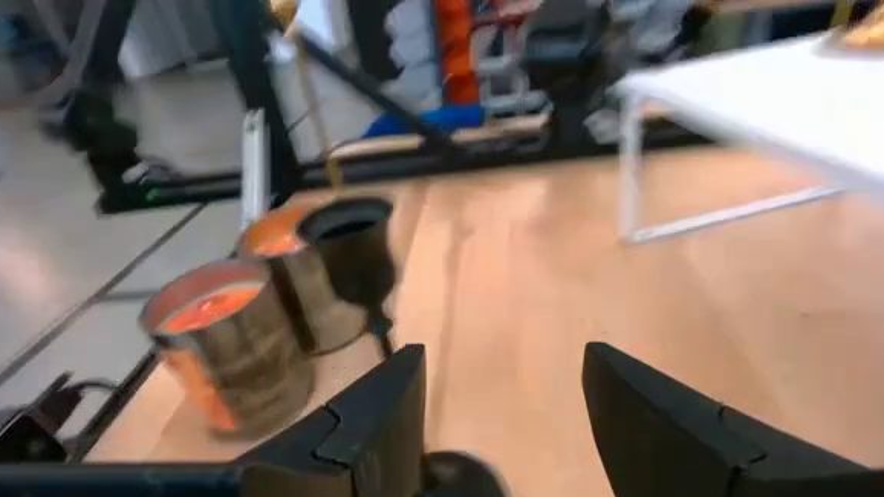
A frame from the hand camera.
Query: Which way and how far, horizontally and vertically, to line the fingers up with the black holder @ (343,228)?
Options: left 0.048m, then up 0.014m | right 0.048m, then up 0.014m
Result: left 0.048m, then up 0.014m
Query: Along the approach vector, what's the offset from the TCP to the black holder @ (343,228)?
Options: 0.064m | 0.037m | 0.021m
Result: 0.064m
